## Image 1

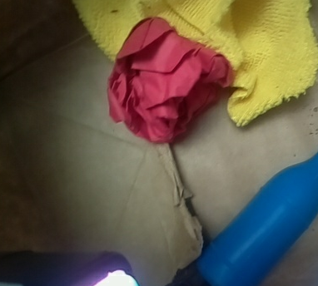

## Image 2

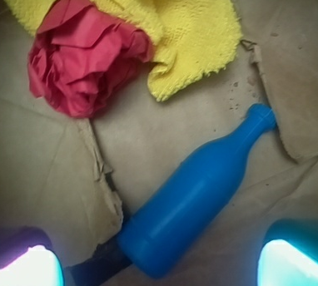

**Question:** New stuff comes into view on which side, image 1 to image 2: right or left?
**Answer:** right

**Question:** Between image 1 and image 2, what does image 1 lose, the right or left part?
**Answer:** right

